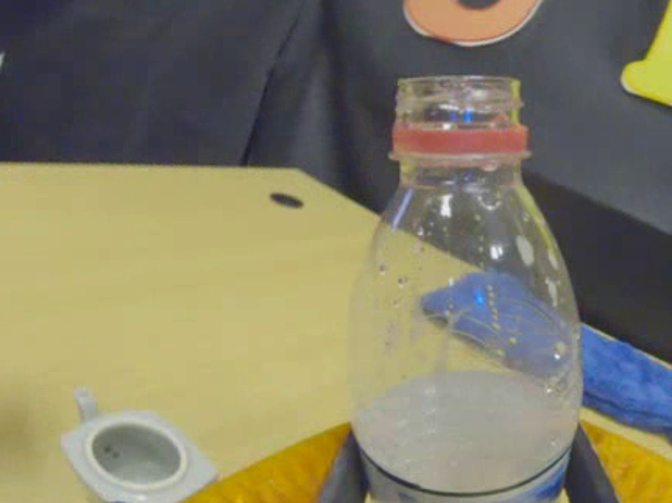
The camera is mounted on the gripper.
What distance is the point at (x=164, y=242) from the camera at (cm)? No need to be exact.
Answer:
53
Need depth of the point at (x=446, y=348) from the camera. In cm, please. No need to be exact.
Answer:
10
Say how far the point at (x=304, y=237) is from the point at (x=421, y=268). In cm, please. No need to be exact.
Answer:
56
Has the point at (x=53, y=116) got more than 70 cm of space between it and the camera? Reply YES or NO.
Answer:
YES
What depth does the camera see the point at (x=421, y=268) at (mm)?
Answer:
100
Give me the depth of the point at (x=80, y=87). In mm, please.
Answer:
1035
